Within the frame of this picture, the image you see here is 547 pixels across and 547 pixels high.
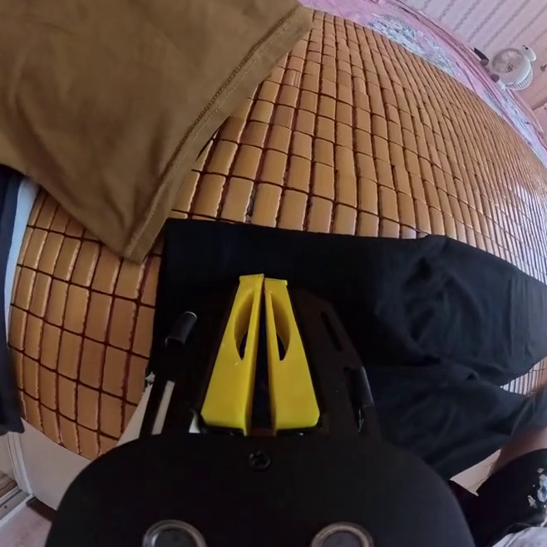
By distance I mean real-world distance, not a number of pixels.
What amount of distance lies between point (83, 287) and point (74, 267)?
2.2cm

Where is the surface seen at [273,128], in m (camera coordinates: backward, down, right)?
(-0.227, -0.157, 0.000)

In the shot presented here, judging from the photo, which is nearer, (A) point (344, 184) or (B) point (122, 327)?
(B) point (122, 327)

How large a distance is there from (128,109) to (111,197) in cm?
6.4

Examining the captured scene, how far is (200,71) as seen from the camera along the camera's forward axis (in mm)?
117

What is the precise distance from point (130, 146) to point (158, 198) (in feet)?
0.141

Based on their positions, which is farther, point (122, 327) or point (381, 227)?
point (381, 227)

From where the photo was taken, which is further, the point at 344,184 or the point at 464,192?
the point at 464,192

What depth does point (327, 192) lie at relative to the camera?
21.8 centimetres

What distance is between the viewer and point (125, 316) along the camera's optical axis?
0.168 metres

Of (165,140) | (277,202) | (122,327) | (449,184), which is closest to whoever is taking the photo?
(165,140)

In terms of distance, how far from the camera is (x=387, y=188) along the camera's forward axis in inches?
9.30

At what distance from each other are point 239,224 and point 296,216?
53 millimetres

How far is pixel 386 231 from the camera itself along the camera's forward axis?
0.729ft

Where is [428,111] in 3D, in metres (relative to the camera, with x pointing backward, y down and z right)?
(-0.305, -0.288, 0.278)

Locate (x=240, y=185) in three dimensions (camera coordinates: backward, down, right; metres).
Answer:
(-0.204, -0.080, -0.030)

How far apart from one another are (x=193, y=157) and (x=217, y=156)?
0.193ft

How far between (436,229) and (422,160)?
0.106 m

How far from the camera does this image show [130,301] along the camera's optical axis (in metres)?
0.171

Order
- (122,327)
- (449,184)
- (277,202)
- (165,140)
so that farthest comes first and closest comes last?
1. (449,184)
2. (277,202)
3. (122,327)
4. (165,140)

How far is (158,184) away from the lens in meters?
0.151

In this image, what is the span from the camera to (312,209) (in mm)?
212

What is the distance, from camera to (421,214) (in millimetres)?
238
